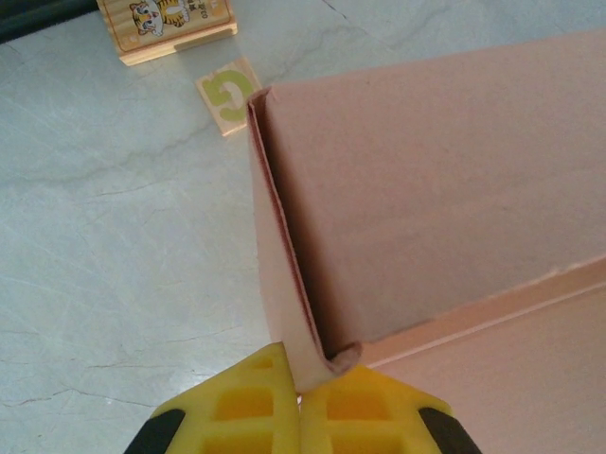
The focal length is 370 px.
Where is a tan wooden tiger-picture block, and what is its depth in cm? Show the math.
Location: (170, 24)
Edge pixels: (110, 33), (236, 33)
Apparent size = 236 − 110 = 126 px
Actual size ≈ 6.0 cm
Distance = focal length × actual size / apparent size = 370 × 6.0 / 126 = 17.6 cm
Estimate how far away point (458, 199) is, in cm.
7.6
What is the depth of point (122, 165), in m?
0.198
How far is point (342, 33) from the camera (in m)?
0.203
